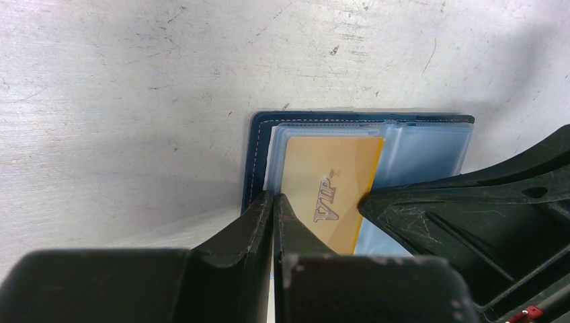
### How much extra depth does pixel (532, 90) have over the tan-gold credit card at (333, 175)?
around 66 mm

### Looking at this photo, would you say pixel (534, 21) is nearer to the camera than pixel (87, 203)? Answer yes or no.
no

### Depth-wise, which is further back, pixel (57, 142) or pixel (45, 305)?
pixel (57, 142)

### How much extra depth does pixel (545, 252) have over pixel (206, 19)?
around 32 mm

